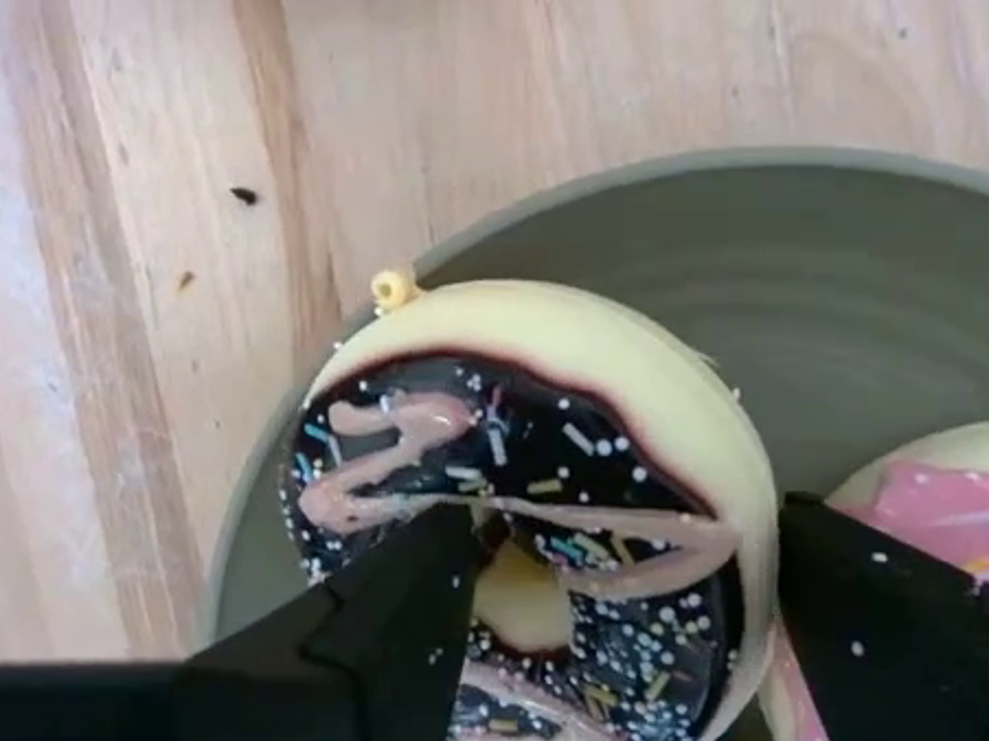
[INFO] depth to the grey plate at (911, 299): 4 inches
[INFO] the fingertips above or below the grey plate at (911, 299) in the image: Below
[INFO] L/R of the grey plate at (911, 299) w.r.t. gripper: Right
